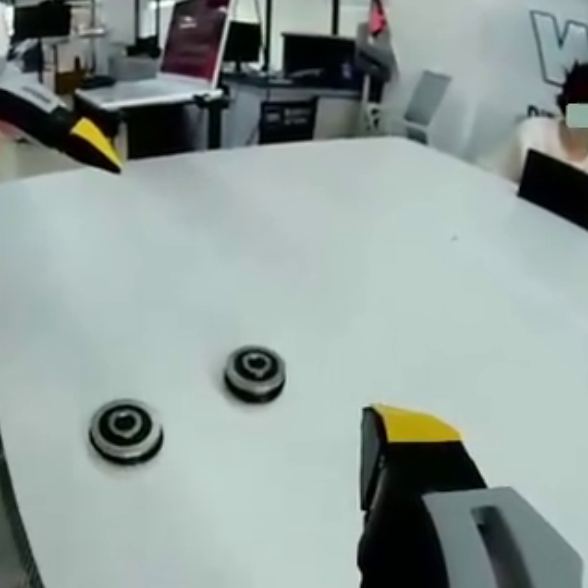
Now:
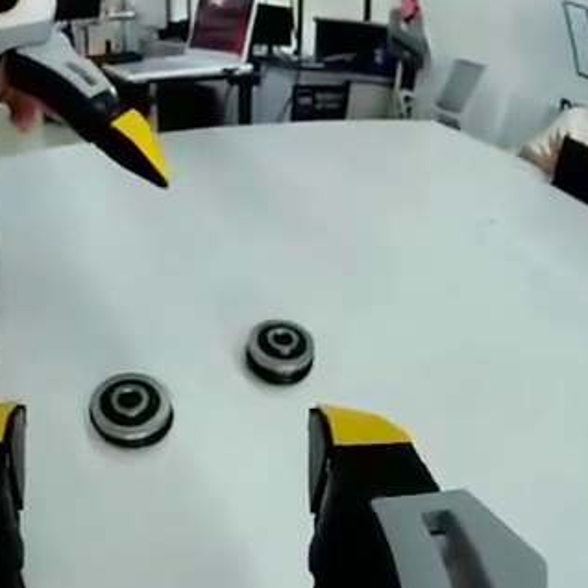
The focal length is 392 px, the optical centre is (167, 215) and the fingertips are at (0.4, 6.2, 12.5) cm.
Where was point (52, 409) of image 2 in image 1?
[52, 433]
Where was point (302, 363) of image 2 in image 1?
[275, 383]
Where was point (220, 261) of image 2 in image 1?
[196, 288]
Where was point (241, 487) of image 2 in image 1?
[227, 497]
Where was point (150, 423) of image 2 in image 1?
[144, 443]
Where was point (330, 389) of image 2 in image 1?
[300, 405]
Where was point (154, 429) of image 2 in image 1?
[147, 448]
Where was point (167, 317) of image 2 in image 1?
[150, 343]
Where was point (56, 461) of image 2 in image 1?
[59, 478]
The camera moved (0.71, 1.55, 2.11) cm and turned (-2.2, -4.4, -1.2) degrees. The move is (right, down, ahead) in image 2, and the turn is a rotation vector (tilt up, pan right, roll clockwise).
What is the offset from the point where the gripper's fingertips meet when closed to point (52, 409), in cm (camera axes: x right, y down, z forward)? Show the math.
Match in image 1: (52, 433)
Lens distortion: too large to triangulate
Estimated depth: about 19.8 cm
Right of the camera: about -6.6 cm
Down from the camera: about 11.1 cm
From the fingertips = (right, down, depth) - fingertips = (-6.6, 11.1, 19.8) - (0.4, 6.2, 12.5) = (-7.0, 4.9, 7.3) cm
Would closing now pinch that exact spot? no
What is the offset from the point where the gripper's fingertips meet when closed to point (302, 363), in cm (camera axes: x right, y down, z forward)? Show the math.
Match in image 1: (275, 383)
Lens distortion: too large to triangulate
Estimated depth: about 20.8 cm
Right of the camera: about 7.9 cm
Down from the camera: about 8.7 cm
From the fingertips = (right, down, depth) - fingertips = (7.9, 8.7, 20.8) - (0.4, 6.2, 12.5) = (7.5, 2.5, 8.3) cm
Would closing now pinch that exact spot? no
